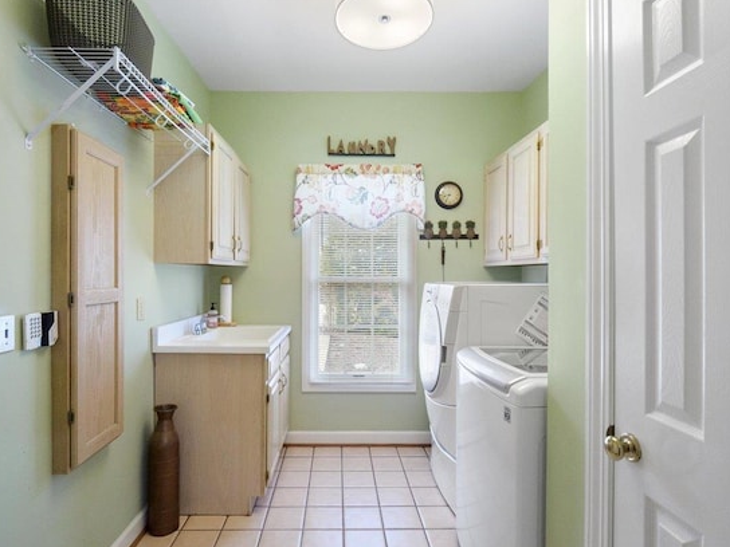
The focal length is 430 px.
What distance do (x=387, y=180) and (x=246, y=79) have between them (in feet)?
4.13

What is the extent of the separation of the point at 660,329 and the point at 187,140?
227cm

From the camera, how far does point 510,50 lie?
9.21 ft

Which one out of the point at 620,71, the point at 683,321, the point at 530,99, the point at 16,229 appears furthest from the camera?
the point at 530,99

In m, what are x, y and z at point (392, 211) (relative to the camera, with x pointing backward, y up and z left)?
(-3.30, 0.47, -0.20)

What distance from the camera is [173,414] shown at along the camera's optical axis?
7.43 feet

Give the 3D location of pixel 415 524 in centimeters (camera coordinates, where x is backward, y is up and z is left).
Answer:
(-225, -131, -26)

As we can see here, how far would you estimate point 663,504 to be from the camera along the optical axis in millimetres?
878

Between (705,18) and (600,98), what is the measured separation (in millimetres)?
286

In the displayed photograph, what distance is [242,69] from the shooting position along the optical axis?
3000 millimetres

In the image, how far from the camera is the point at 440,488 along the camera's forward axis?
2591mm

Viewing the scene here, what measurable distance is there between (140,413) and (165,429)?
15 centimetres

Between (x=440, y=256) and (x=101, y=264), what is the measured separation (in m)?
2.37

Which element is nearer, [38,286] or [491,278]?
[38,286]

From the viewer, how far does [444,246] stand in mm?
3409

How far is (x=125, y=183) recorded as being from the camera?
202 cm

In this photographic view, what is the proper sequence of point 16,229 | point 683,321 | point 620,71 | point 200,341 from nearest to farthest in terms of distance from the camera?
point 683,321 → point 620,71 → point 16,229 → point 200,341

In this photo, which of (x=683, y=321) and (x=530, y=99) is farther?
(x=530, y=99)

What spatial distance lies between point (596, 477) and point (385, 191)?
2523 mm

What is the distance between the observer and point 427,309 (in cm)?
280

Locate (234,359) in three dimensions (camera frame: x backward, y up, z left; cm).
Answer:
(-230, -46, 70)

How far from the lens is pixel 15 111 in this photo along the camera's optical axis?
1.34 meters

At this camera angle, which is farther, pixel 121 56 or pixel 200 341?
pixel 200 341
